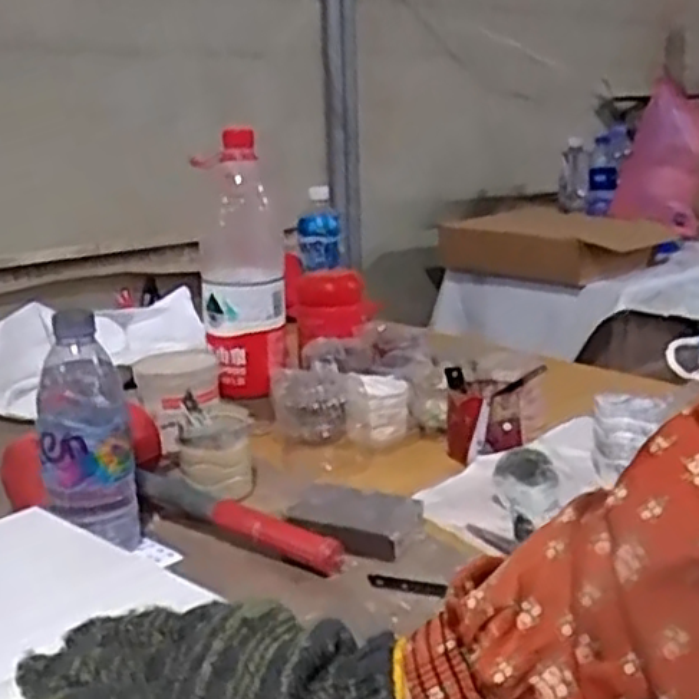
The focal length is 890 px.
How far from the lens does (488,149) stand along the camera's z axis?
6.767 ft

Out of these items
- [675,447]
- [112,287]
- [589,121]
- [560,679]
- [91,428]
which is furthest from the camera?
[589,121]

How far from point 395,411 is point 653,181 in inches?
41.27

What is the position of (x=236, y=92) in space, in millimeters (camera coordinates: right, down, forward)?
(-211, -477, 1664)

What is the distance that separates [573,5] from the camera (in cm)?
205.7

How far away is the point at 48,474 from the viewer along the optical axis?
2.163 feet

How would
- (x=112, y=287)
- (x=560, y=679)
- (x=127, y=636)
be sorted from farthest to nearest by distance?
(x=112, y=287) → (x=127, y=636) → (x=560, y=679)

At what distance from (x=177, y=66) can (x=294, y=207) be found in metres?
0.529

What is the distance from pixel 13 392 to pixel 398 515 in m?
0.531

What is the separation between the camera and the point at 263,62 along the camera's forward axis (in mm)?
1667

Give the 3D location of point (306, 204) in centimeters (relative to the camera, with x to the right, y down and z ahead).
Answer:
(-9.7, -32.7, 201.5)

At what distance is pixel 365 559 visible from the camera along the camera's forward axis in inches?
26.62

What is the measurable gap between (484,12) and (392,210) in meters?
0.455

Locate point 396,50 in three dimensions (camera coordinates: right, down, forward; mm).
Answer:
(93, -584, 1759)

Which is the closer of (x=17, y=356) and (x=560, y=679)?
(x=560, y=679)

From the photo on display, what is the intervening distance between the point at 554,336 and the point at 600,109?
932 millimetres

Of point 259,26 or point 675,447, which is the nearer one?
point 675,447

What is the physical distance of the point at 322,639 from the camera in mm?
349

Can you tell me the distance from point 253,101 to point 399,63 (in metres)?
0.302

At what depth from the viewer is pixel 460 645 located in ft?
1.072

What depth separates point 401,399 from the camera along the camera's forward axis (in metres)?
0.895

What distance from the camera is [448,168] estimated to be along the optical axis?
1.998 metres

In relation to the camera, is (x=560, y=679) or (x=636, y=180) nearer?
(x=560, y=679)
